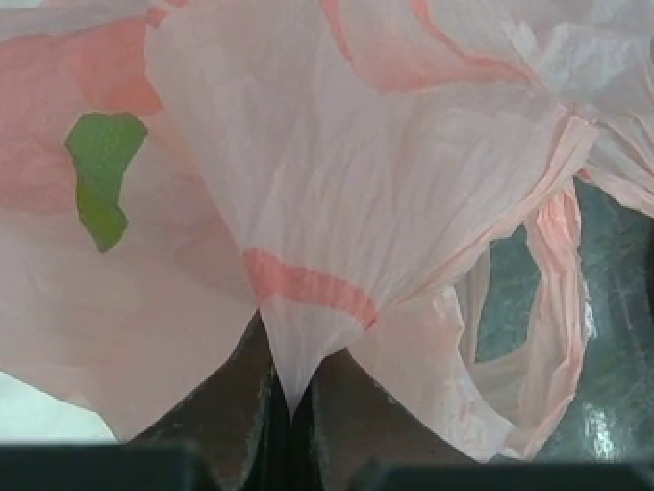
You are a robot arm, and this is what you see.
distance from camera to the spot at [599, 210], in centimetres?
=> 45.1
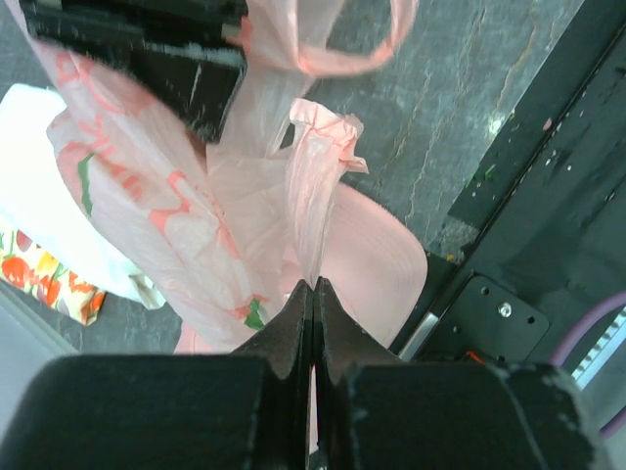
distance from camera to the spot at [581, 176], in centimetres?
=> 29.7
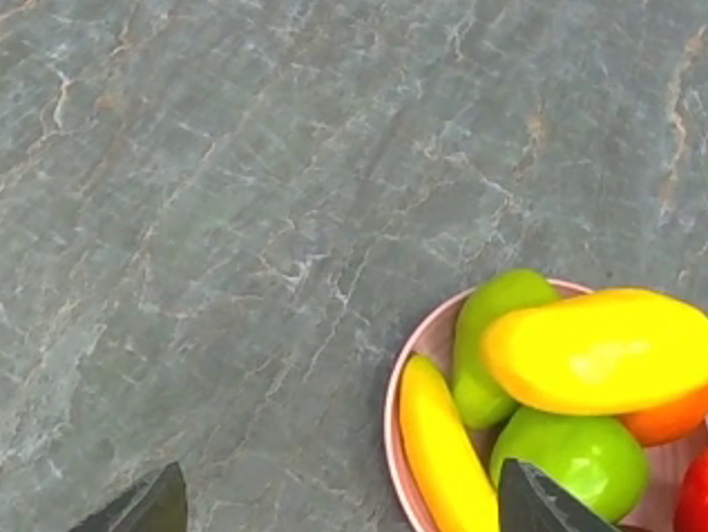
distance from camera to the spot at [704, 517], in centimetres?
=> 41.8
